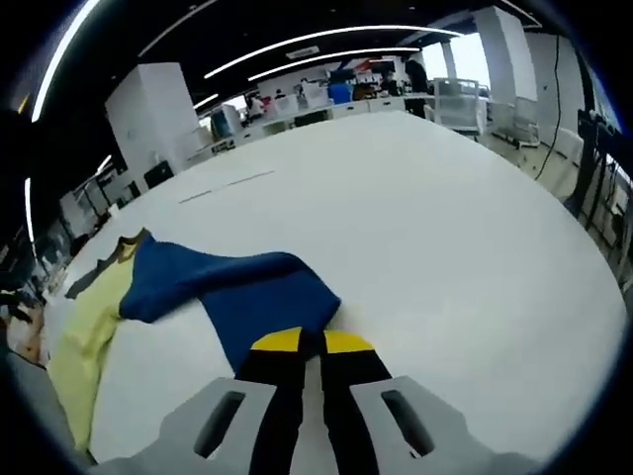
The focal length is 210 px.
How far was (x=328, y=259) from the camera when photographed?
0.169m

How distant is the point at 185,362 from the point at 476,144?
52.8 cm

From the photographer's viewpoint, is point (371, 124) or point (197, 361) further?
point (371, 124)

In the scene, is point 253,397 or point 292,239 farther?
point 292,239

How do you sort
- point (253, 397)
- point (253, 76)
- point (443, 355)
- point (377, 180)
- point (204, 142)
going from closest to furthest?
point (253, 397)
point (443, 355)
point (377, 180)
point (204, 142)
point (253, 76)

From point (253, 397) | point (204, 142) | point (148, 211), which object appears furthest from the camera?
point (204, 142)

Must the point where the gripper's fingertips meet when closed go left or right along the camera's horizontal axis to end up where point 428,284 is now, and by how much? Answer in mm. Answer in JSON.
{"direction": "right", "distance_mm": 66}

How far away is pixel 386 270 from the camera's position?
0.143 meters

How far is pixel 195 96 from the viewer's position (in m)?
4.390

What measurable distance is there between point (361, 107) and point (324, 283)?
7.307 feet

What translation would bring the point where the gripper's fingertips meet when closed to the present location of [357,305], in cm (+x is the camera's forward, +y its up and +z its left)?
(0.0, 1.2, -1.7)

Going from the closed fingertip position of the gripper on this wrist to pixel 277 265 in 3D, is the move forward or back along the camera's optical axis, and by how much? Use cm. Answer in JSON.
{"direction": "forward", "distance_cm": 3.9}

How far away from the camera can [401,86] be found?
1.716m

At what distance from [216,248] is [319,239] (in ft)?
0.426

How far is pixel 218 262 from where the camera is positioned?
199mm

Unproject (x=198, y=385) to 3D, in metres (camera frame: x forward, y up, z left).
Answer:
(0.101, -0.102, 0.079)

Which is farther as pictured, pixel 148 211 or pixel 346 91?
pixel 346 91

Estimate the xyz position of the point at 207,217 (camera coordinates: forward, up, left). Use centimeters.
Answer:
(32.4, 3.5, 18.0)

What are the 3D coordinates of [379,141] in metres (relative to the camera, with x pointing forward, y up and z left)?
(0.403, 0.209, -0.143)

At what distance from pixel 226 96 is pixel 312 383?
291.82 inches

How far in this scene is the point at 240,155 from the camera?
694mm

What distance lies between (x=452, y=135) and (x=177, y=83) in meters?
3.802

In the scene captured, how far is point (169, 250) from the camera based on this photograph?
0.251m

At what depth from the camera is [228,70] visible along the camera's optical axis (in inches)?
159.47

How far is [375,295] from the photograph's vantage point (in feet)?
0.425

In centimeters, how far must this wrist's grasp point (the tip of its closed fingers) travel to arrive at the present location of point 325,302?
1.4

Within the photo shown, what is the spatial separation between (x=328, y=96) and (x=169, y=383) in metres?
2.504
